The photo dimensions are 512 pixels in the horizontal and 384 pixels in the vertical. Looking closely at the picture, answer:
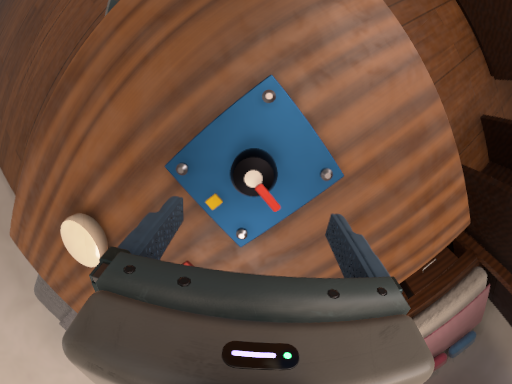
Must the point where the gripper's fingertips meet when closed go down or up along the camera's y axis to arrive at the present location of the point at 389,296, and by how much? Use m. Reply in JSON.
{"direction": "down", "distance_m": 0.020}

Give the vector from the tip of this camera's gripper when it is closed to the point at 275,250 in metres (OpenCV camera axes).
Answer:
(0.029, 0.070, 0.165)

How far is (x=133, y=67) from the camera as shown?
0.232 meters

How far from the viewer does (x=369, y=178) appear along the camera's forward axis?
0.284m

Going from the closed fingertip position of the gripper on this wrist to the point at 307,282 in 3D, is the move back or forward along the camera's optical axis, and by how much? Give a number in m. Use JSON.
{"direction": "back", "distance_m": 0.091}

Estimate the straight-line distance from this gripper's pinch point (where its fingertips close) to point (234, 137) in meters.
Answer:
0.132

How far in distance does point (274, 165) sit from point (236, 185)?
0.049 m

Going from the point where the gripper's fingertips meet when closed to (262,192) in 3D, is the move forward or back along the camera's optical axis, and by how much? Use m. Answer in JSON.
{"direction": "forward", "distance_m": 0.075}

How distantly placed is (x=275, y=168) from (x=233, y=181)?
5.0cm

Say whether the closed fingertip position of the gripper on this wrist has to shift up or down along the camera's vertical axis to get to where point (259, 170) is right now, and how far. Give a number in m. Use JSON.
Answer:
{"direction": "up", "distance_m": 0.042}

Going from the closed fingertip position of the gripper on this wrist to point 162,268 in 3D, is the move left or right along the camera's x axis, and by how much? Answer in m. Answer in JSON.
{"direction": "left", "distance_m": 0.033}

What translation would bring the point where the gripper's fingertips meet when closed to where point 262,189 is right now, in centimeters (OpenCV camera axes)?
(0.7, -2.2, 7.4)

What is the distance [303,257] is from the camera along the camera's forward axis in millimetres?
333

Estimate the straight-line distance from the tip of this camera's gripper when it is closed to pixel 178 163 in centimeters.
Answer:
15.9

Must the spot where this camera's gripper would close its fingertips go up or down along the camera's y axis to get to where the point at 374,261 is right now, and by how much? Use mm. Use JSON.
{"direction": "down", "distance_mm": 19}

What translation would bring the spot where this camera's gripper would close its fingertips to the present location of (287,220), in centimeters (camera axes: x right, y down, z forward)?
(4.4, 2.1, 14.6)

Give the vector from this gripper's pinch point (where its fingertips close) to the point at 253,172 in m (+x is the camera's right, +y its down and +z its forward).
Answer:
(-0.003, -0.040, 0.076)

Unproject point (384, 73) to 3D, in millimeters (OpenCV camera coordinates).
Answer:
(171, -158, 230)

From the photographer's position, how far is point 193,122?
261 mm

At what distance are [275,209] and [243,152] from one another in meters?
0.075
